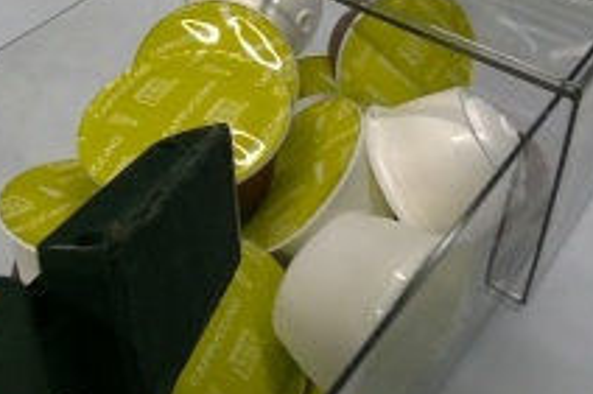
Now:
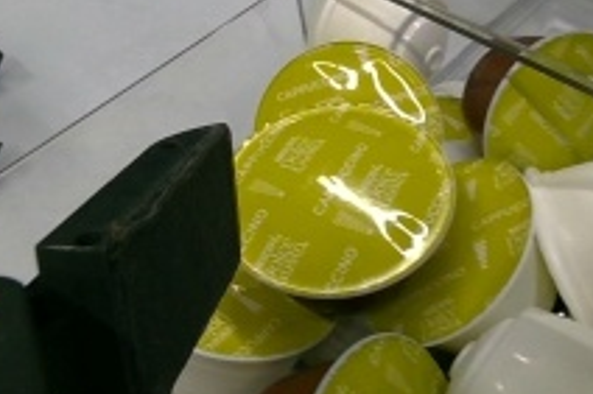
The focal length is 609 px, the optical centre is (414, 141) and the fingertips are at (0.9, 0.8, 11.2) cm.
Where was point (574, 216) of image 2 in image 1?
[402, 137]
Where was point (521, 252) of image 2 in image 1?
[347, 166]
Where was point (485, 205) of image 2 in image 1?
[327, 133]
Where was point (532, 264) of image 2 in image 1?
[365, 179]
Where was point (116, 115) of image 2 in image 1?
out of view
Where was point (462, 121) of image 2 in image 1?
[328, 73]
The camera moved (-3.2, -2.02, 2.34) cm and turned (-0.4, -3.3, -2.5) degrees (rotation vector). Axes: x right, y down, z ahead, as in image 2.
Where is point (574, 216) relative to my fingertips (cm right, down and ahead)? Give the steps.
In image 1: (402, 137)
Lens distortion: small
Without the rotation = (402, 137) rotated by (0.4, 3.3, 2.5) degrees = (437, 133)
Shift in x = 437 - 574 = -137 px
Pixels from centre = 437 - 414 = 23 px
Depth = (focal length · move right - pixels from centre · move ahead) / shift = (609 · (-3.2) - 23 · 2.34) / (-137) = (-1948.8 - 53.82) / (-137) = -2002.62 / (-137) = 14.6 cm
Right of the camera = (x - centre x) · depth / focal length = (574 - 414) · 14.6 / 609 = 3.8 cm
Down from the camera = (y - centre y) · depth / focal length = (216 - 141) · 14.6 / 609 = 1.8 cm
Offset = (right, down, depth) - fingertips = (3.8, 1.8, 14.6) - (0.9, 0.8, 11.2) = (2.9, 1.0, 3.4) cm
Would closing now pinch that exact spot? no
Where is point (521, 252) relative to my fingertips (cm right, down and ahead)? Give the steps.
In image 1: (347, 166)
Lens distortion: small
Without the rotation = (347, 166) rotated by (0.4, 3.3, 2.5) degrees = (381, 159)
Shift in x = 381 - 521 = -140 px
Pixels from centre = 381 - 414 = -33 px
Depth = (focal length · move right - pixels from centre · move ahead) / shift = (609 · (-3.2) - (-33) · 2.34) / (-140) = (-1948.8 - (-77.22)) / (-140) = -1871.58 / (-140) = 13.4 cm
Right of the camera = (x - centre x) · depth / focal length = (521 - 414) · 13.4 / 609 = 2.4 cm
Down from the camera = (y - centre y) · depth / focal length = (252 - 141) · 13.4 / 609 = 2.4 cm
Offset = (right, down, depth) - fingertips = (2.4, 2.4, 13.4) - (0.9, 0.8, 11.2) = (1.5, 1.6, 2.2) cm
Would closing now pinch that exact spot? no
